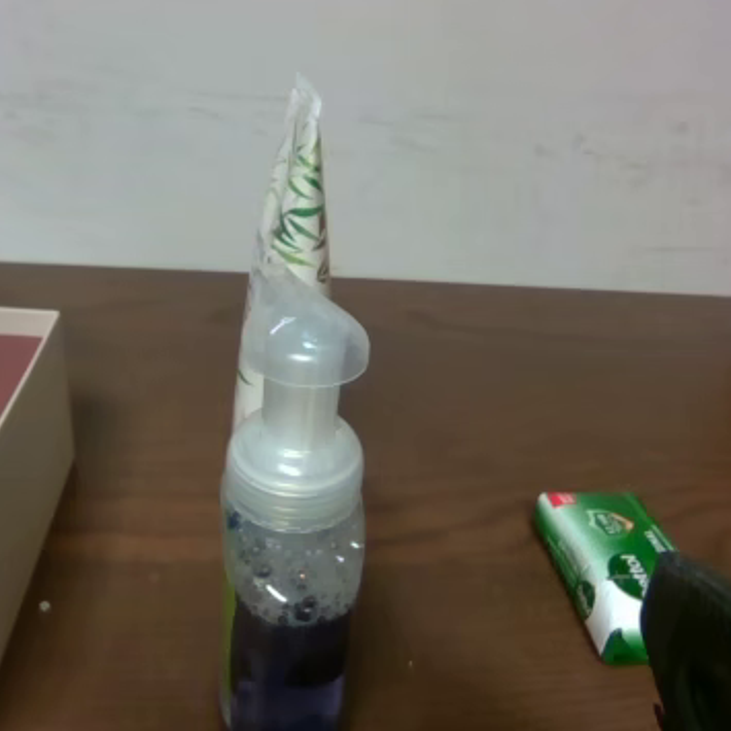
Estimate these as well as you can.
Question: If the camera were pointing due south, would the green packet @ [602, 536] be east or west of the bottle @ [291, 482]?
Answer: west

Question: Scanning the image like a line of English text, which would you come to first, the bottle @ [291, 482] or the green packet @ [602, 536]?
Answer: the bottle

